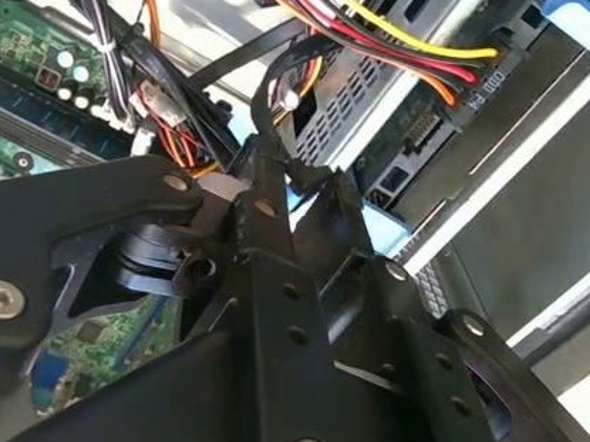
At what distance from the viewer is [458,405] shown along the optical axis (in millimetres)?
86

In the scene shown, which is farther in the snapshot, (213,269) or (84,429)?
(213,269)

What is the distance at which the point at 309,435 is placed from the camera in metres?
0.066

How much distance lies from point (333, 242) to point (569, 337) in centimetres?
9.0

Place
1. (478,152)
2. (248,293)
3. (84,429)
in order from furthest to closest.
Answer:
(478,152), (248,293), (84,429)

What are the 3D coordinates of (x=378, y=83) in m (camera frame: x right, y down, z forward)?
(0.025, -0.041, 0.171)

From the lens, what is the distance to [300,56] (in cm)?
18.9

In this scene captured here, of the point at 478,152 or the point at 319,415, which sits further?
the point at 478,152

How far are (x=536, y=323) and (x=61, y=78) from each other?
0.239m

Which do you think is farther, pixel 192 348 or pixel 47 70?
pixel 47 70

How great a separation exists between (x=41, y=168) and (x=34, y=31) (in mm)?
78

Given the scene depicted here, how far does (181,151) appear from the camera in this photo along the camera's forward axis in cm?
25.3

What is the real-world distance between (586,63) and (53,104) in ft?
0.778

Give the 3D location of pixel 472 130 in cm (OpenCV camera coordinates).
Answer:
(4.9, -2.5, 16.0)

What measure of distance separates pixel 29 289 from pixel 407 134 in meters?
0.120

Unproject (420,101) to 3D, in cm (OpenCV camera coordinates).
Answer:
(3.6, -3.4, 16.4)

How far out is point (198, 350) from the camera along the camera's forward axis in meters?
0.079

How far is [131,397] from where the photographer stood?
67 millimetres

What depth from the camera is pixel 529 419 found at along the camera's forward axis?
0.100 metres

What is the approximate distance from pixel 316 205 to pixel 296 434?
3.55 inches

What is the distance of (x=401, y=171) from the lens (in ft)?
0.543

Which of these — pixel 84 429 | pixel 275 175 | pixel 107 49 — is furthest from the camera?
pixel 107 49

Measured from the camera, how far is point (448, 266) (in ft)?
0.879
